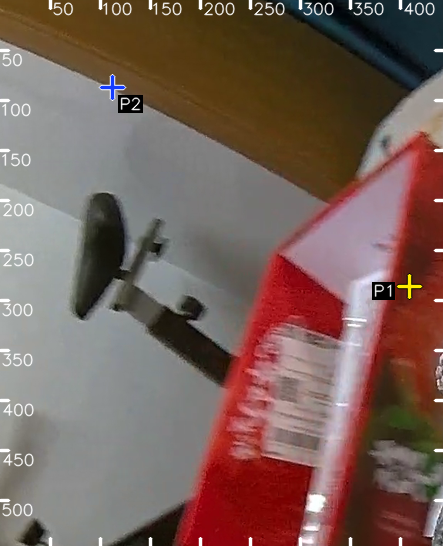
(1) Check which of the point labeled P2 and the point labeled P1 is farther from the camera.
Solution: the point labeled P2
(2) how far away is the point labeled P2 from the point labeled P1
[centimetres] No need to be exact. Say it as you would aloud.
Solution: seventy-five centimetres
